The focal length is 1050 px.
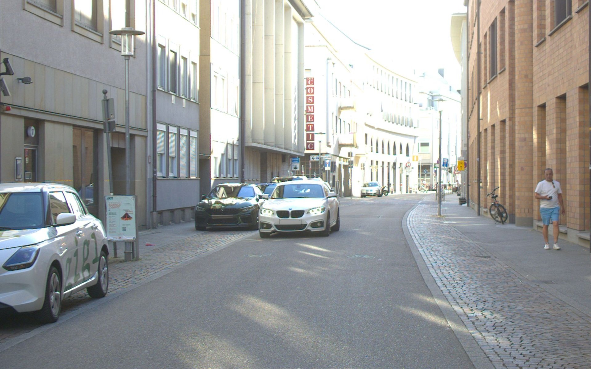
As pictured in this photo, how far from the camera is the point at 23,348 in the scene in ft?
30.6

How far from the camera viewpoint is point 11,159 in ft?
65.5

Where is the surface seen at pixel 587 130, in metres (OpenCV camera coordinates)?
(6.45, -1.10, 23.10)

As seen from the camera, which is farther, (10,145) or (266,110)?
(266,110)

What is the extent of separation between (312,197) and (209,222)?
515cm

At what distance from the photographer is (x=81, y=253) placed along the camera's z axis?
39.4 feet

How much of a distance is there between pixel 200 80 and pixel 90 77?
12.2m

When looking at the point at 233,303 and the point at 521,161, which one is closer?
the point at 233,303

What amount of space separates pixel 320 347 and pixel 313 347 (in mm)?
109

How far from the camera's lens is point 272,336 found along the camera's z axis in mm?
9598

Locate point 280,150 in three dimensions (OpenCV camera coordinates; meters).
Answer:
(-0.74, -1.70, 58.92)

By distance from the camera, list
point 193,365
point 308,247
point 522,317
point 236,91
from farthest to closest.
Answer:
point 236,91
point 308,247
point 522,317
point 193,365

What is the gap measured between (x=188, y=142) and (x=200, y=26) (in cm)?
456

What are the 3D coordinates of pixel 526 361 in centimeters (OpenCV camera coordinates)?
(194, 149, 877)

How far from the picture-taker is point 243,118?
150ft

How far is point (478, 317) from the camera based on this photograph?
11568mm

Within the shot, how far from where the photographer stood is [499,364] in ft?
28.0

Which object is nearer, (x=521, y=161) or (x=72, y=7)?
(x=72, y=7)

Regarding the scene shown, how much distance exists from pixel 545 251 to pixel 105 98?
36.9 ft

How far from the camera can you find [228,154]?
42.2m

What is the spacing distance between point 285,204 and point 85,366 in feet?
59.5

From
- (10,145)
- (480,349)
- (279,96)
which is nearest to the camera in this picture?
(480,349)

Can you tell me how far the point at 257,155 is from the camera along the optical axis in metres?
49.9
